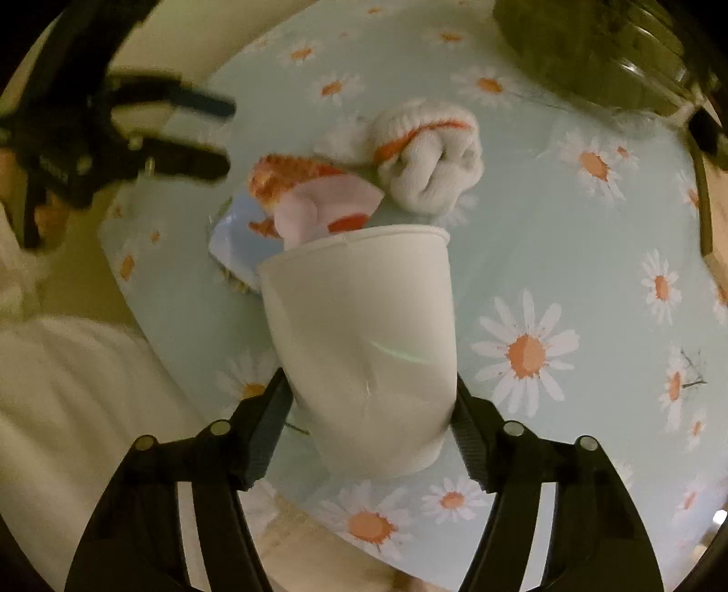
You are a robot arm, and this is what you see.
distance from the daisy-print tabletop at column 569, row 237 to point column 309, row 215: 15.5 cm
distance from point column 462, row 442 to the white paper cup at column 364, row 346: 5.1 cm
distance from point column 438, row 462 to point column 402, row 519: 4.4 cm
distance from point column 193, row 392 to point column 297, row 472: 9.1 cm
